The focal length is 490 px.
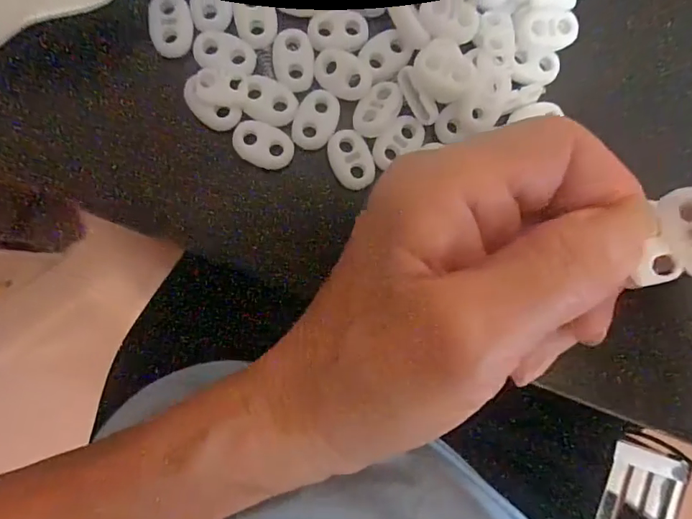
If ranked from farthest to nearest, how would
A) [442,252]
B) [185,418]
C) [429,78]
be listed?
[185,418]
[429,78]
[442,252]

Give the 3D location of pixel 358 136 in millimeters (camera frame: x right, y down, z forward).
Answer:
(4, -45, 181)

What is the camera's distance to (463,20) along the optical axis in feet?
0.587

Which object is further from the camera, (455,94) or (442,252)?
(455,94)

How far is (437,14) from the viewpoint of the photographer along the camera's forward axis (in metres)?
0.178

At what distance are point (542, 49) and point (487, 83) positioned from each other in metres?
0.032

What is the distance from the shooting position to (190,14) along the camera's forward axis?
0.577ft

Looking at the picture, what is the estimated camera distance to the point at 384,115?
17.8 centimetres

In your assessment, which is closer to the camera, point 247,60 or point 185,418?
point 247,60

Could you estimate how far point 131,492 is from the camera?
0.188m

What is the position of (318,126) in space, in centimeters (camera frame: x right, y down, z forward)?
(-1.0, -4.9, 17.9)

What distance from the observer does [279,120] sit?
0.178m

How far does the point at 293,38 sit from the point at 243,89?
0.027m

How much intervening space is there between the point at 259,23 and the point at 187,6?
0.026 meters

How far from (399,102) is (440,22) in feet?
0.106

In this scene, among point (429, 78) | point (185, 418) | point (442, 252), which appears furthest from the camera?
point (185, 418)

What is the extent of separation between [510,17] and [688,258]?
0.370 ft

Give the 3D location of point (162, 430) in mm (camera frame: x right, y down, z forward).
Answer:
(-75, 70, 198)

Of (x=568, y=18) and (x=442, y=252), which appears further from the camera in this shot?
(x=568, y=18)

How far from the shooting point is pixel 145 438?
19.4 cm

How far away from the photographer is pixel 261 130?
0.177m

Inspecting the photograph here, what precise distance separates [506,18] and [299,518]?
0.734ft

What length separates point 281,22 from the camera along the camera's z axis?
0.602 feet
